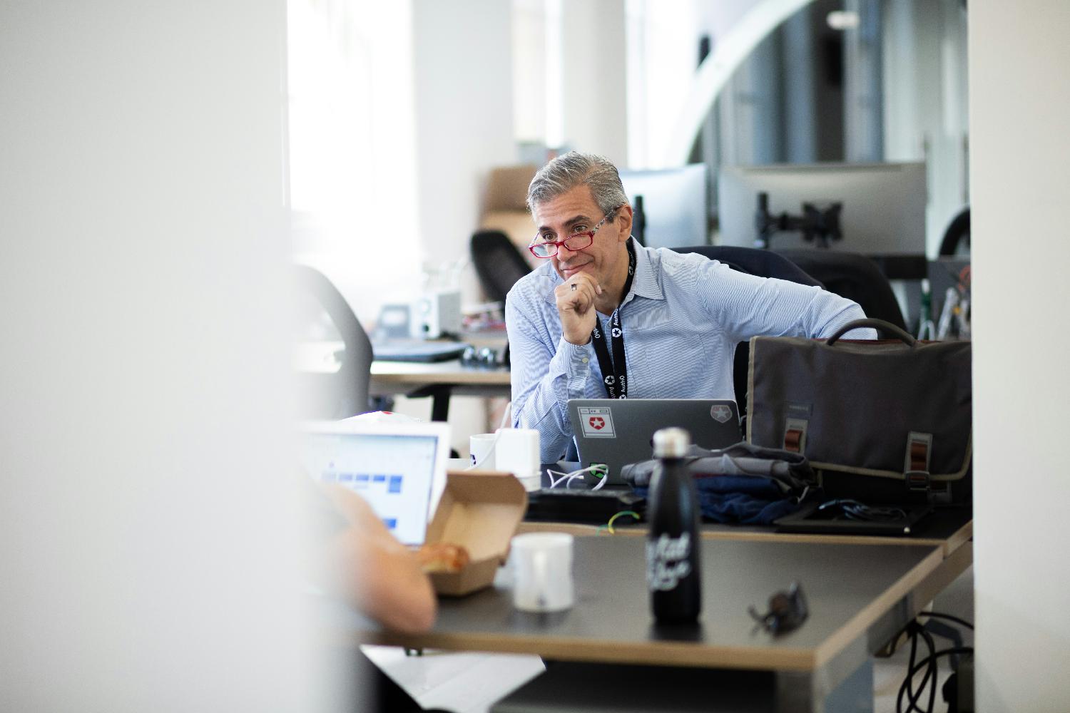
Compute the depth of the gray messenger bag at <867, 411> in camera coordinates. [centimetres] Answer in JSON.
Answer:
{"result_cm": 330.1}
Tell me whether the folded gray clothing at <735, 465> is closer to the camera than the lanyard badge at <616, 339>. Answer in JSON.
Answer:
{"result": true}
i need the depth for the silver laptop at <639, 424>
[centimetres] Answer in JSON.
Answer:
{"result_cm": 343.7}
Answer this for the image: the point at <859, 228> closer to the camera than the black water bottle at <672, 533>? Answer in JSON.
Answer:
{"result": false}
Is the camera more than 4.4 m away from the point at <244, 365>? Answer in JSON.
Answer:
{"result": false}
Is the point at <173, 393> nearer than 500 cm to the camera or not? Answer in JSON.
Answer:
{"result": true}
